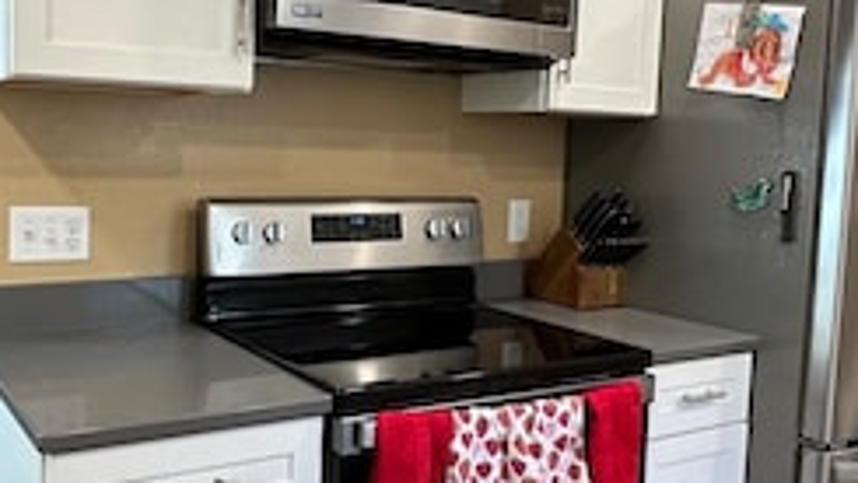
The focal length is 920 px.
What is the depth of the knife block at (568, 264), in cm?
243.6
